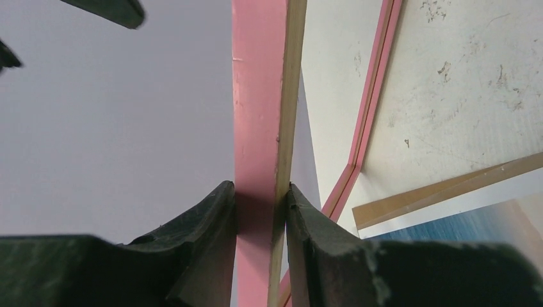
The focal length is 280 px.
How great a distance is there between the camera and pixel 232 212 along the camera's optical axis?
11.6 cm

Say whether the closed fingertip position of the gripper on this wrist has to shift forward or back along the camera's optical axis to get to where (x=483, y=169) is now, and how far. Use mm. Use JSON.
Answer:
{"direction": "forward", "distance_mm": 114}

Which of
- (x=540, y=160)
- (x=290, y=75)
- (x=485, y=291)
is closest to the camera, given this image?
(x=485, y=291)

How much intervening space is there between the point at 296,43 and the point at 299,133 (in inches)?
21.94

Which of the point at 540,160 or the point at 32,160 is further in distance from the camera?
the point at 32,160

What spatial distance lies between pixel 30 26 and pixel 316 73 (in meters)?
0.55

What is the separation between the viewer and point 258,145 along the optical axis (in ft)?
0.37

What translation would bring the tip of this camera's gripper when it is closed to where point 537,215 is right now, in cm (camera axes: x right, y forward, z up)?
(22.4, 7.5, -3.1)

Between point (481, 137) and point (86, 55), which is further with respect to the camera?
point (86, 55)

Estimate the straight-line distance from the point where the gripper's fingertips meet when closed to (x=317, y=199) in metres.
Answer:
0.52

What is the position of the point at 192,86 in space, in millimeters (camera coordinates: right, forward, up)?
(-167, 594, 153)

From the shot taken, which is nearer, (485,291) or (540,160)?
(485,291)

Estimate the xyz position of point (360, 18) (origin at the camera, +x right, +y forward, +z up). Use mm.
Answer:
(137, 417, 211)

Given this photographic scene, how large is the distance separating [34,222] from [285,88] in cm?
58.8

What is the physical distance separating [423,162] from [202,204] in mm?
310

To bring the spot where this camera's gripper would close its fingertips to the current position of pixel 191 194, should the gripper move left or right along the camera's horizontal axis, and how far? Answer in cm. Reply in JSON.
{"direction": "left", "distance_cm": 15.8}

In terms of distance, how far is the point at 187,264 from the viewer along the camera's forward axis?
0.06 m

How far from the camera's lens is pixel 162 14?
588 mm

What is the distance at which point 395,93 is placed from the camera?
0.37 metres

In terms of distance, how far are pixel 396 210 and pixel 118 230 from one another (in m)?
0.49

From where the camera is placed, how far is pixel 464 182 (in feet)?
0.93

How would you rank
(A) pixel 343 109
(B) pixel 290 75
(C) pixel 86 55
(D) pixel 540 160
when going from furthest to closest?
(C) pixel 86 55
(A) pixel 343 109
(D) pixel 540 160
(B) pixel 290 75

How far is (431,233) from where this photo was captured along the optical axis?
32.7cm

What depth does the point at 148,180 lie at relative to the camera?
0.55m

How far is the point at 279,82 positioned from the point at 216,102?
528 mm

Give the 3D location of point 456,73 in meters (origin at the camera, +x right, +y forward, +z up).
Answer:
(0.191, 0.281, 0.085)

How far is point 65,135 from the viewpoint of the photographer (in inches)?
20.18
